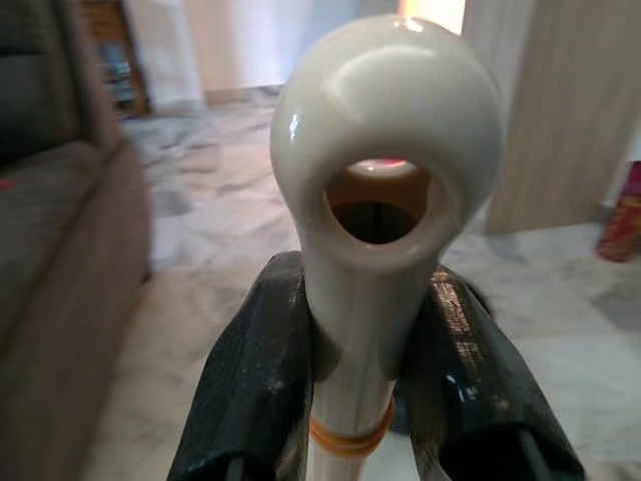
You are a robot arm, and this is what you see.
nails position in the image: nails not found
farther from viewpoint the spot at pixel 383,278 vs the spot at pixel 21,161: the spot at pixel 21,161
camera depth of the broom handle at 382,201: 2.6 inches
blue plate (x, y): blue plate not visible
